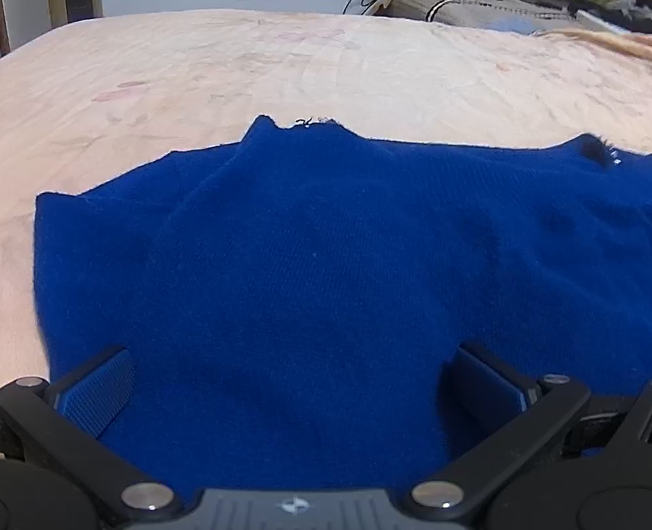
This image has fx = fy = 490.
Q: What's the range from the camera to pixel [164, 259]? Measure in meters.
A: about 0.166 meters
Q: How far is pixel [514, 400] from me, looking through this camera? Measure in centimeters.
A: about 9.7 centimeters
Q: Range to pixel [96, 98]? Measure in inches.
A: about 13.0 inches
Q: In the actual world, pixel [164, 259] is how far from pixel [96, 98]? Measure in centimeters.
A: about 23.6 centimeters
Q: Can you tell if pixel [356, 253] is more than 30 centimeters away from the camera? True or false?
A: false
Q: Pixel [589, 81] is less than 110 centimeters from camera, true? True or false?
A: true
